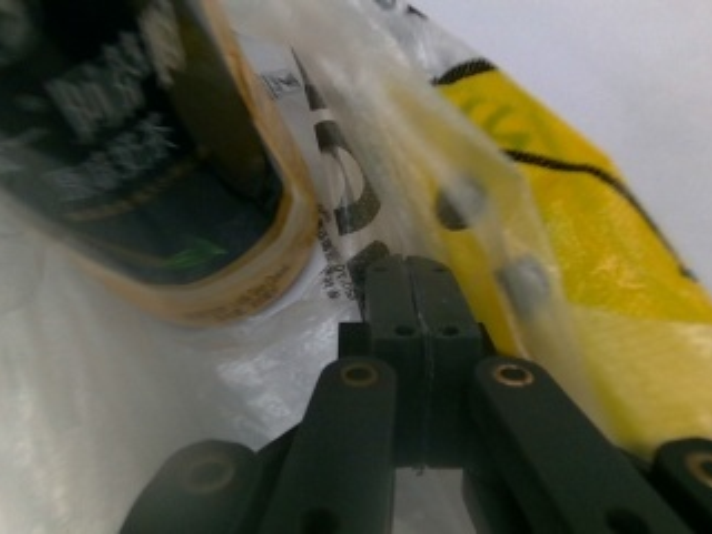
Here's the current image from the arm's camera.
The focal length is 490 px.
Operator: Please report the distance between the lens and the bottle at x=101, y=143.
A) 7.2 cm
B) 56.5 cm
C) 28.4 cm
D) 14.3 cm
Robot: A
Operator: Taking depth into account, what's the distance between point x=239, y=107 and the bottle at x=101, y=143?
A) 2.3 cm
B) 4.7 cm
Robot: A
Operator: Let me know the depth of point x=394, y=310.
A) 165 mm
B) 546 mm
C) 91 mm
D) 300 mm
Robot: C
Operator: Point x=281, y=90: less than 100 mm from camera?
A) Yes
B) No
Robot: B
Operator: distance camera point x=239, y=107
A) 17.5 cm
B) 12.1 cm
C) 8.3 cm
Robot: C
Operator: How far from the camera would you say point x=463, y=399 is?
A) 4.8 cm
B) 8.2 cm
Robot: B
